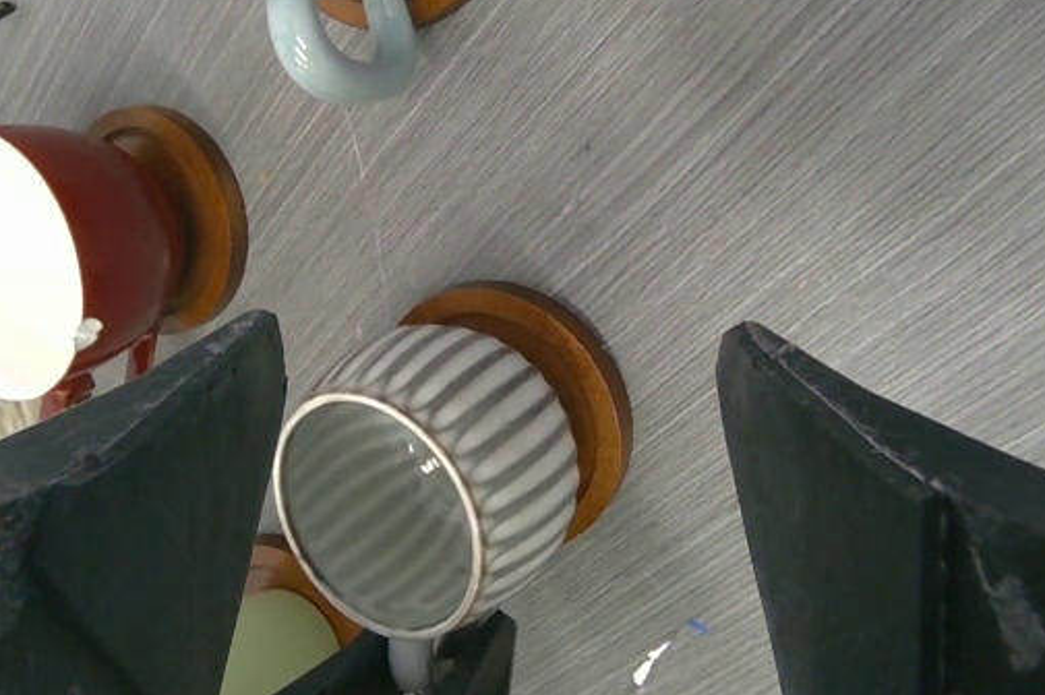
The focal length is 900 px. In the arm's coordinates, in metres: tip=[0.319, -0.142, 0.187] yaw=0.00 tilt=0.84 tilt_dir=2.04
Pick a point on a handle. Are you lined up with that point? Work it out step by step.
Handle: at (342, 79)
Spot straight below the gripper: (742, 214)
Error right in the picture ≈ -0.107 m
Error up in the picture ≈ 0.046 m
Picture right, in the arm's axes = (cos(yaw), sin(yaw)) = (cos(0.00), sin(0.00)) = (1.000, 0.000)
Picture up, in the arm's axes = (-sin(yaw), cos(yaw)) = (0.000, 1.000)
Move = error right · picture right + error up · picture up = -0.107 · (1.000, 0.000) + 0.046 · (0.000, 1.000) = (-0.107, 0.046) m
New position = tip + move = (0.319, -0.142) + (-0.107, 0.046) = (0.212, -0.096) m
Distance to move = √((-0.107)² + 0.046²) = 0.116 m
Lined up (within 0.02 m)? 0.116 ≥ 0.02, so no
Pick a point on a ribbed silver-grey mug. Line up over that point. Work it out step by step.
Ribbed silver-grey mug: at (458, 468)
Spot straight below the gripper: (742, 214)
Error right in the picture ≈ -0.064 m
Error up in the picture ≈ -0.071 m
Picture right, in the arm's axes = (cos(yaw), sin(yaw)) = (cos(0.00), sin(0.00)) = (1.000, 0.000)
Picture up, in the arm's axes = (-sin(yaw), cos(yaw)) = (0.000, 1.000)
Move = error right · picture right + error up · picture up = -0.064 · (1.000, 0.000) + (-0.071) · (0.000, 1.000) = (-0.064, -0.071) m
New position = tip + move = (0.319, -0.142) + (-0.064, -0.071) = (0.255, -0.213) m
Distance to move = √((-0.064)² + (-0.071)²) = 0.096 m
Lined up to begin with (within 0.02 m)? 0.096 ≥ 0.02, so no
